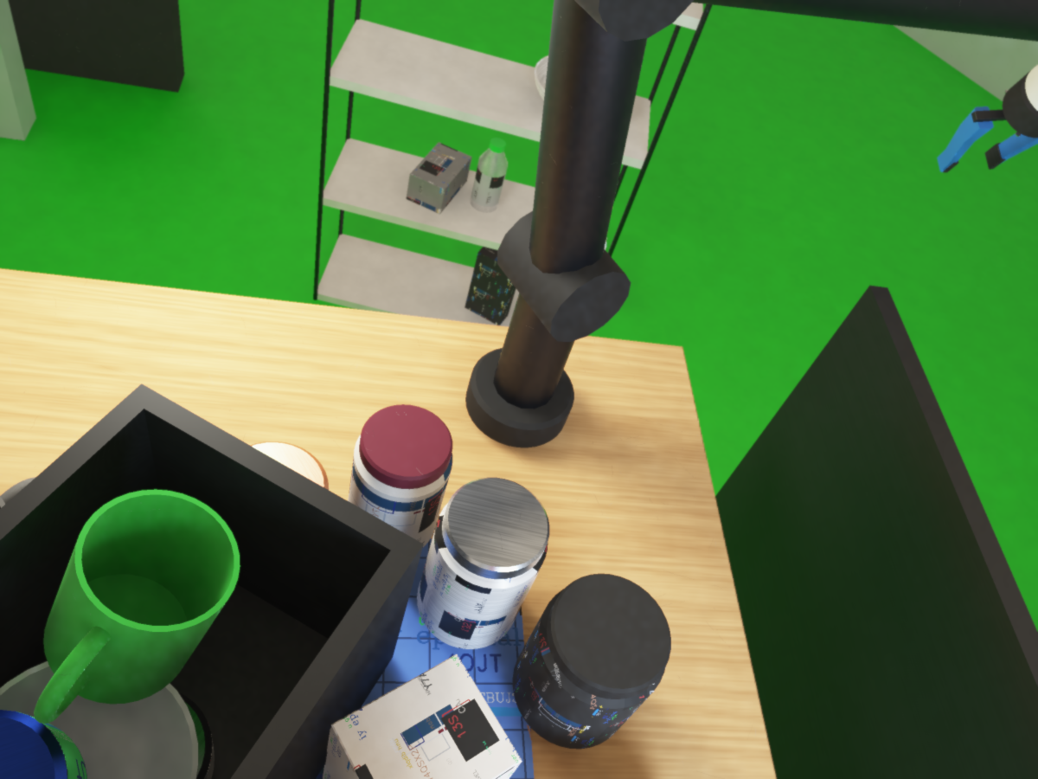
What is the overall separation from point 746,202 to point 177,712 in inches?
88.78

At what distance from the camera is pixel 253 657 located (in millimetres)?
612

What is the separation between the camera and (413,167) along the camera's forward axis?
1801 millimetres

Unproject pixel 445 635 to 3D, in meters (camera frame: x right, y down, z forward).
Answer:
(-0.053, 0.179, 0.637)

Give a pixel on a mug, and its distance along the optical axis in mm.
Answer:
(142, 582), 530 mm

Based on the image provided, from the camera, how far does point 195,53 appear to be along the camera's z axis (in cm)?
235.1

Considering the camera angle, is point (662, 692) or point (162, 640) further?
point (662, 692)

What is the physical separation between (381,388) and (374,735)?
366 mm

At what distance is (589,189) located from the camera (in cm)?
56.8

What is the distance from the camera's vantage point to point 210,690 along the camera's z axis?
59.2cm

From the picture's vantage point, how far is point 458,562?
56.7 cm

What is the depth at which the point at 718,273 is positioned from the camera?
224.8 cm

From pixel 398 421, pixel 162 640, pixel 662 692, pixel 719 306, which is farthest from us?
pixel 719 306

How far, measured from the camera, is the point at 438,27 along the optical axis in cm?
270.1

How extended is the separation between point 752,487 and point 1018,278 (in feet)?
6.308

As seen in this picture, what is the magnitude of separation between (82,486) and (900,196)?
2.662 metres

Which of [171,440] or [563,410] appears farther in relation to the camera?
[563,410]

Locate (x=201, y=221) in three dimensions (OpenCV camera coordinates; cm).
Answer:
(-71.4, -37.8, 196.8)
